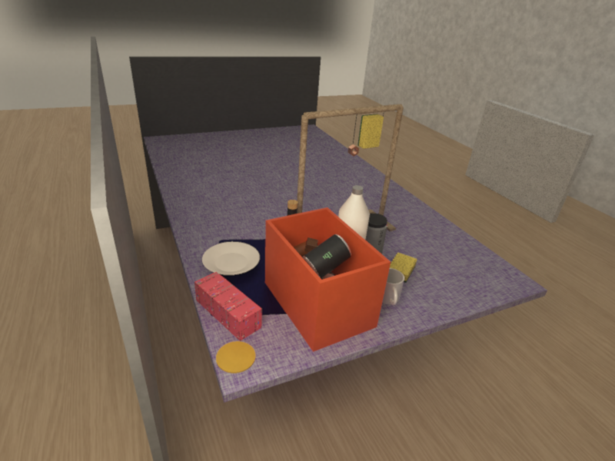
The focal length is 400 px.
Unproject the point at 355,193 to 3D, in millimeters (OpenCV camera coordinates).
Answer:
(133, -103, 1114)

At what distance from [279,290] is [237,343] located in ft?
0.63

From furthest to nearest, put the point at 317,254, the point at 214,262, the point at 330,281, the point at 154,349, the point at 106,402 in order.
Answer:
1. the point at 154,349
2. the point at 106,402
3. the point at 214,262
4. the point at 317,254
5. the point at 330,281

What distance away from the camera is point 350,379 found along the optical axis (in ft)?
5.48

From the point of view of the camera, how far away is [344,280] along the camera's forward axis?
3.060ft

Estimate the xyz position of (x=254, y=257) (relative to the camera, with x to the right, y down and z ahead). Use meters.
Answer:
(-0.171, 0.086, 1.312)

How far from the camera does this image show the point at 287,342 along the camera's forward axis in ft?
3.39

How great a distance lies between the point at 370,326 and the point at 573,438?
1.07 m

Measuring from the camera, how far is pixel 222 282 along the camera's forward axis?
1111 mm

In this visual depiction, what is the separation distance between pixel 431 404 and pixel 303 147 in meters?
1.13

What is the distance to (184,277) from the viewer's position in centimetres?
216.1

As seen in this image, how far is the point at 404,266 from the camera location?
129.5 centimetres

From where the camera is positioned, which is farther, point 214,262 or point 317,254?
point 214,262

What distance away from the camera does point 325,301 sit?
936 mm

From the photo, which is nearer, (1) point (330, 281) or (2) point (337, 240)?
(1) point (330, 281)

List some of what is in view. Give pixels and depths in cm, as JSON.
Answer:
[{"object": "sponge", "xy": [370, 131], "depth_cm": 134.6}, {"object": "box", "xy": [228, 305], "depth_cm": 103.5}, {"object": "can", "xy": [327, 255], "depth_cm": 101.3}, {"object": "coaster", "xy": [235, 357], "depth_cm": 97.7}]

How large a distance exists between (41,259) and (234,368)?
181.4 centimetres

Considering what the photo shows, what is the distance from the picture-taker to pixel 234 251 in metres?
1.35
